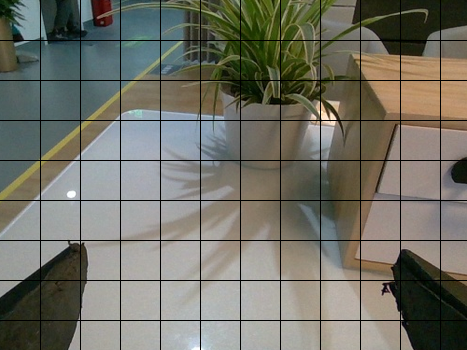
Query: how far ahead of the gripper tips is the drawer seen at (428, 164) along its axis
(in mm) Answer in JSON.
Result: {"result_mm": 253}
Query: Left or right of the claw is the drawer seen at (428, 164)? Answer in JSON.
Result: {"result": "right"}
